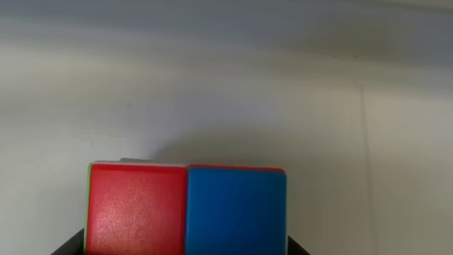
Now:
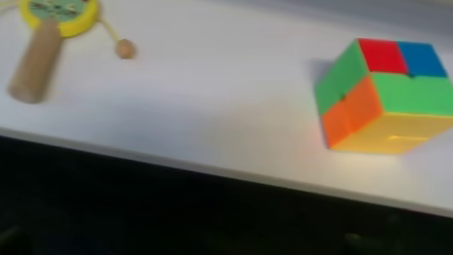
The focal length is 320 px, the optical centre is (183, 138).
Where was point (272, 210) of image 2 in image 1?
out of view
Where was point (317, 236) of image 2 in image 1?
out of view
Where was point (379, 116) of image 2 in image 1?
out of view
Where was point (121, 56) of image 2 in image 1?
out of view
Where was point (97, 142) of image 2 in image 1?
out of view
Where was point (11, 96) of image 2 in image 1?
out of view
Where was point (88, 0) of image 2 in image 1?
out of view
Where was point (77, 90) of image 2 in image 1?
out of view
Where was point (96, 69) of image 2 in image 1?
out of view
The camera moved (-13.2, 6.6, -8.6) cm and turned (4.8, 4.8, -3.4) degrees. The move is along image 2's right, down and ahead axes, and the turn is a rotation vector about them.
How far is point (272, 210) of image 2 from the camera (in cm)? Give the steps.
In image 1: out of view, so can't triangulate
Depth ≈ 27.2 cm
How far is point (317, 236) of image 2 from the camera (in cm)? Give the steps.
In image 1: out of view, so can't triangulate
Depth ≈ 26.7 cm
